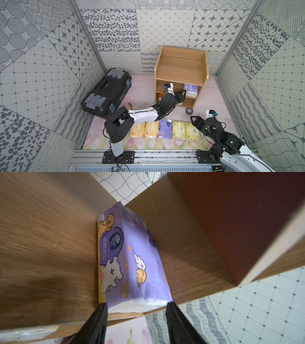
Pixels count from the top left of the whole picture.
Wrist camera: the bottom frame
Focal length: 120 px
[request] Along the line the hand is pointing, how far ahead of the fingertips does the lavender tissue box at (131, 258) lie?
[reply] 0.043 m
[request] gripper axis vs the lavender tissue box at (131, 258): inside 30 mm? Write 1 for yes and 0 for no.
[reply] 1
